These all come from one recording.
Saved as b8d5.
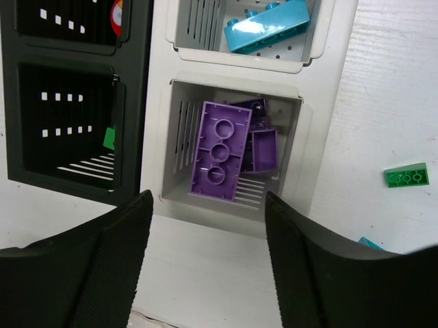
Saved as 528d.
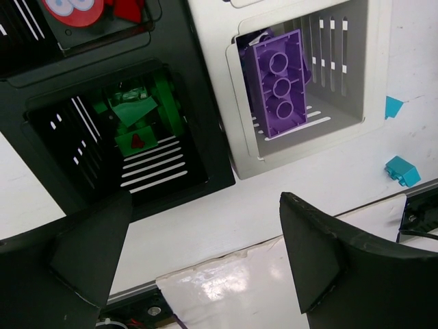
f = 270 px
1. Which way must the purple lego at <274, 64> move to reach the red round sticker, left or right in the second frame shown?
Left
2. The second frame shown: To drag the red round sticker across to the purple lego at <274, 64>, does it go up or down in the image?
Down
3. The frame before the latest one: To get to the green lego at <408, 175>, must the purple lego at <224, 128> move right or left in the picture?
Right
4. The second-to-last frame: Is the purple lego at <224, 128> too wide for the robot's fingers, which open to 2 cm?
Yes
